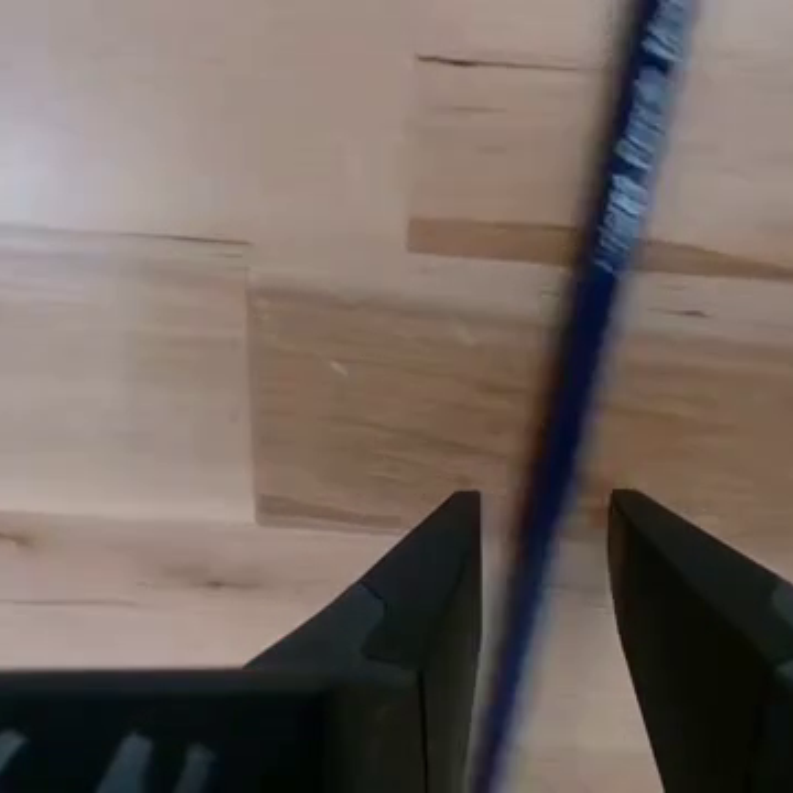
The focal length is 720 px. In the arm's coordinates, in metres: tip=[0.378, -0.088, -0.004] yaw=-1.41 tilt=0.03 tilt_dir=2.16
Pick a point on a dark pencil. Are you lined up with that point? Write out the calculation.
Dark pencil: pixel (593, 355)
Where the gripper would land: (553, 503)
Offset right in the picture: about 0.005 m
Offset up in the picture: about 0.025 m
Picture right, in the arm's axes = (cos(yaw), sin(yaw)) = (cos(-1.41), sin(-1.41)) = (0.160, -0.987)
Picture up, in the arm's axes = (-sin(yaw), cos(yaw)) = (0.987, 0.160)
Move = offset right * picture right + offset up * picture up = 0.005 * (0.160, -0.987) + 0.025 * (0.987, 0.160) = (0.025, -0.001) m
New position = tip + move = (0.378, -0.088) + (0.025, -0.001) = (0.403, -0.089) m
Distance to move = sqrt(0.025^2 + (-0.001)^2) = 0.025 m
Lined up (within 0.02 m)? 0.025 >= 0.02, so no
